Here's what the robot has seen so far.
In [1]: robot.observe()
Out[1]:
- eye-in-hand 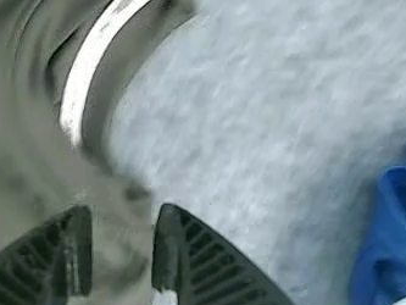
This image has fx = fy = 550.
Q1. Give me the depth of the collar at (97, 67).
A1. about 23.0 centimetres

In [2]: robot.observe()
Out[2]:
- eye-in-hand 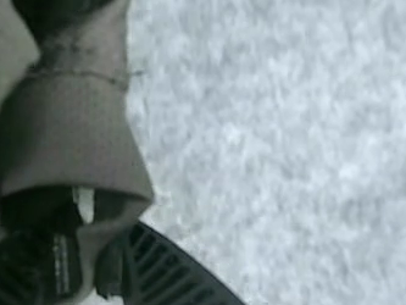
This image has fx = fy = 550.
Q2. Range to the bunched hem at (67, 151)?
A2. about 10.1 centimetres

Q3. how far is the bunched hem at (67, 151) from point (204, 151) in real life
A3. about 3.0 centimetres

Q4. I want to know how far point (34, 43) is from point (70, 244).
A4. about 4.0 centimetres

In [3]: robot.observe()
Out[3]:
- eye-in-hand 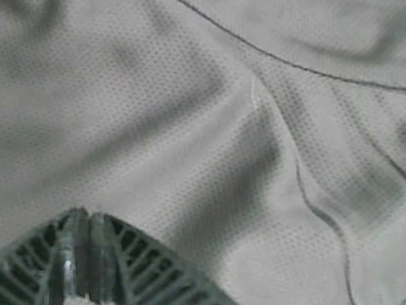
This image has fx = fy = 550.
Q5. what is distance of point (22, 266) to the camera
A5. about 10.0 centimetres

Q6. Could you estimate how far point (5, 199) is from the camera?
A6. about 14.2 centimetres

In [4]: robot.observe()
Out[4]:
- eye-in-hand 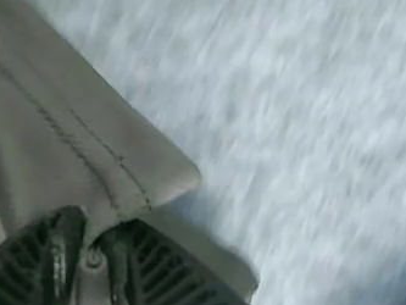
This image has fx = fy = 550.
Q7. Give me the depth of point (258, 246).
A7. about 22.6 centimetres

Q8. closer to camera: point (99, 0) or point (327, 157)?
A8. point (99, 0)

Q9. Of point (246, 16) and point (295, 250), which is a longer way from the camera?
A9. point (295, 250)

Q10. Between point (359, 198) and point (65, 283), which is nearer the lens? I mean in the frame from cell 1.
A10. point (65, 283)

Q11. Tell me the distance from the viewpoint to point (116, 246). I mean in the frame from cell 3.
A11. about 11.0 centimetres

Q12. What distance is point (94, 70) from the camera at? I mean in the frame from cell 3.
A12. about 14.8 centimetres

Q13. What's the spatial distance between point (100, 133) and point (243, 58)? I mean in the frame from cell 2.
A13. about 3.2 centimetres

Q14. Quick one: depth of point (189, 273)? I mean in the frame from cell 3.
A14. about 10.2 centimetres

